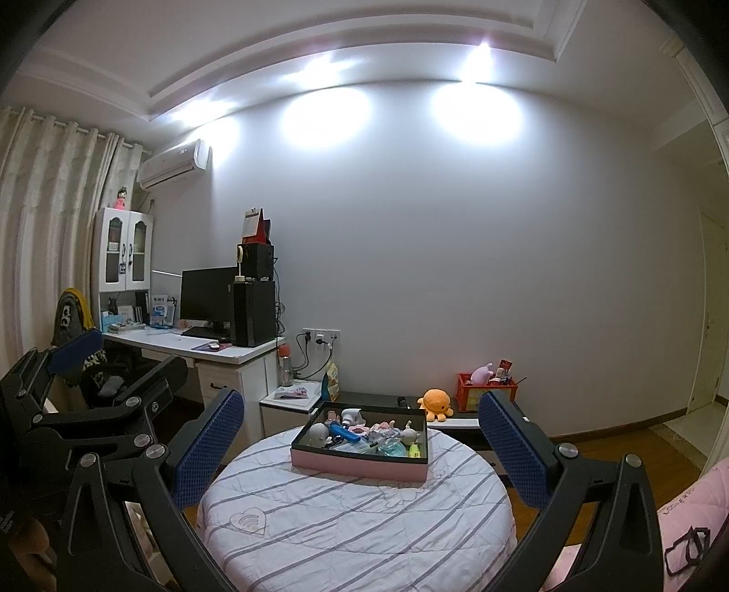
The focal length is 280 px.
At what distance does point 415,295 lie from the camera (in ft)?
5.244

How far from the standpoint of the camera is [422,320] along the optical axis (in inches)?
63.15

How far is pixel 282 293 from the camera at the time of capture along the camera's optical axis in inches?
69.19

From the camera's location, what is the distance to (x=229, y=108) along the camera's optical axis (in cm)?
168.3

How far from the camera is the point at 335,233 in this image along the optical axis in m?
1.659

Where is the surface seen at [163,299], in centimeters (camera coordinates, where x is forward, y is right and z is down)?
(198.2, -166.6, -11.0)

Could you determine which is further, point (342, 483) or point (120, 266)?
point (120, 266)

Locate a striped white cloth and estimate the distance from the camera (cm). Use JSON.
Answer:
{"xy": [355, 524], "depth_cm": 35.6}

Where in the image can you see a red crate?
(485, 391)

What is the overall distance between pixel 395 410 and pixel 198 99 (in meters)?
2.450

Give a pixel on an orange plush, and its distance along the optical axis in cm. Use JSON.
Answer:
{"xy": [434, 403], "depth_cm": 133.3}

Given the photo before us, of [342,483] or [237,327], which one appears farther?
[237,327]

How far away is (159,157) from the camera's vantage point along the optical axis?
1.756m

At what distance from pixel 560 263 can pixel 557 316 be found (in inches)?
12.89

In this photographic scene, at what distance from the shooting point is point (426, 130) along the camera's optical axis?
1.488 metres

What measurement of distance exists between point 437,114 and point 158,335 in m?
2.442

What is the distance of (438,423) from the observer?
1276 millimetres

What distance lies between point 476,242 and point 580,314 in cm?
85.8

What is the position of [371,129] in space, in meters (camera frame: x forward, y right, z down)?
(1.554, 0.082, -1.191)

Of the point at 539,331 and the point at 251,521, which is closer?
the point at 251,521
